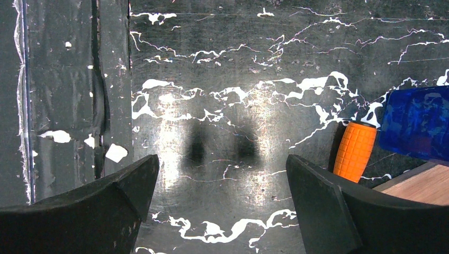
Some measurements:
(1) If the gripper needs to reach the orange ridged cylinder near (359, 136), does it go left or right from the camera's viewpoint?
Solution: right
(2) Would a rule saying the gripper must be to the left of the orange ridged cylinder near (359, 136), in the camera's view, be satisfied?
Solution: yes
